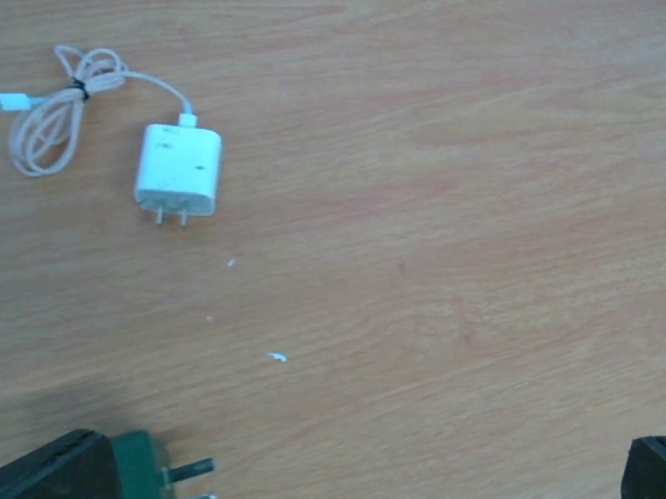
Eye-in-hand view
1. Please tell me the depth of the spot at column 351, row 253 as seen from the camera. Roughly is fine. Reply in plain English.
That's 33 centimeters.
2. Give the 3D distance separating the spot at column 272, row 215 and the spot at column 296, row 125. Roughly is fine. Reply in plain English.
roughly 7 centimeters
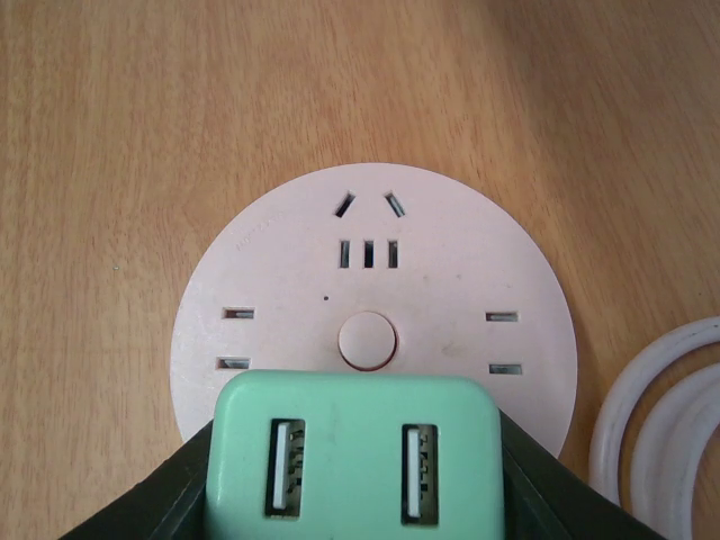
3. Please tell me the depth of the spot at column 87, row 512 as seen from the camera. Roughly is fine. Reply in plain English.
That's 13 centimeters.
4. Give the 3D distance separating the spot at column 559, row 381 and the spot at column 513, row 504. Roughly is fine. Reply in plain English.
roughly 5 centimeters
